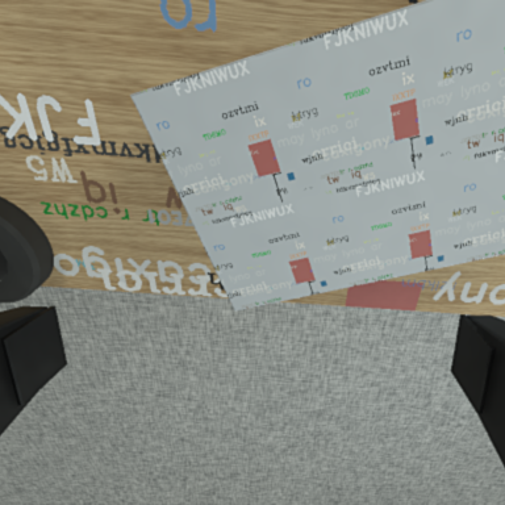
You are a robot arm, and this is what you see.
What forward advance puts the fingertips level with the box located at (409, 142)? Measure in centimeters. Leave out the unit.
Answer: 7.2
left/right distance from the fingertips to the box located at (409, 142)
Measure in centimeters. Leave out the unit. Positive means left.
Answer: -5.6
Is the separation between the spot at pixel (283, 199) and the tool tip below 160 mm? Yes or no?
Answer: yes
